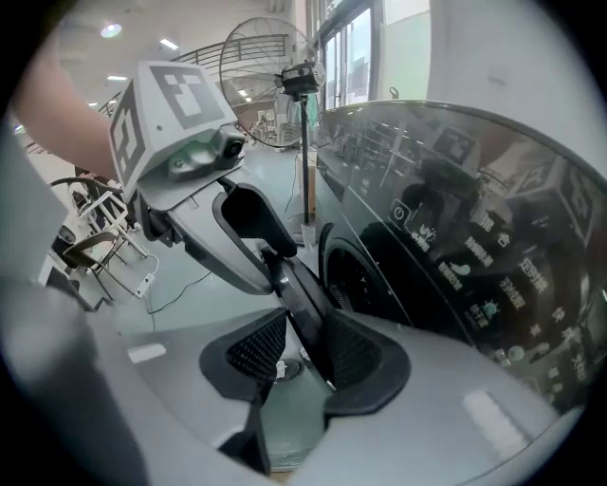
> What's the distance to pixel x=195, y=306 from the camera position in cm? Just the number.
80.9
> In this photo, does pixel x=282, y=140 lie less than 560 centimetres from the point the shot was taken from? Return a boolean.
True
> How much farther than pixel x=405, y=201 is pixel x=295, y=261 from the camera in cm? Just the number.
5.7
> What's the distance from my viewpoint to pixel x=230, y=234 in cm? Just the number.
10.0
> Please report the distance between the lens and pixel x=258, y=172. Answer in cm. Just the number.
241.9
